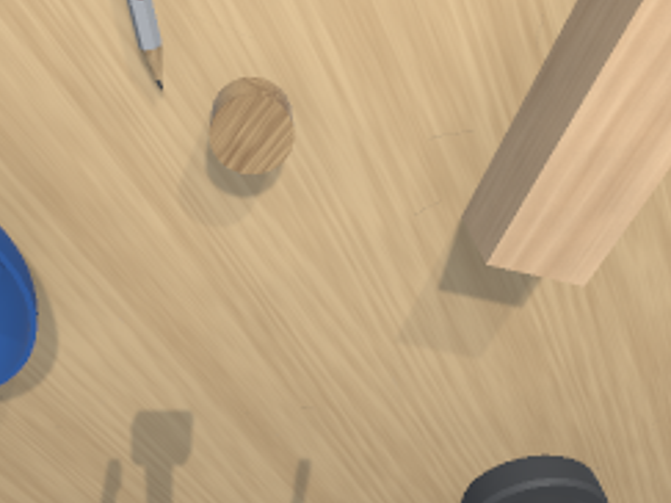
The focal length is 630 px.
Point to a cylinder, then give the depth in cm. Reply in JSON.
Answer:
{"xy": [252, 125], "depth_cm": 25.0}

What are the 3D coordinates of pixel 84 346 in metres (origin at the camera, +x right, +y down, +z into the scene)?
(-0.139, 0.053, 0.333)

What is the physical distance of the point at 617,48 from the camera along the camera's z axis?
0.233 m

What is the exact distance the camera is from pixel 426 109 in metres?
0.278

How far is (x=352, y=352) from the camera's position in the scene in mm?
357

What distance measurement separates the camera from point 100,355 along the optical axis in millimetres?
338

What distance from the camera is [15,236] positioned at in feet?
0.947

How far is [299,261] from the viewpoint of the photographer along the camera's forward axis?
0.317 metres

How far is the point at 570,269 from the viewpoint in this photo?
288 millimetres

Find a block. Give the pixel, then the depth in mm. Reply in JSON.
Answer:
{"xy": [619, 98], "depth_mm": 244}

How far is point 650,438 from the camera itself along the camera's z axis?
1.398 ft
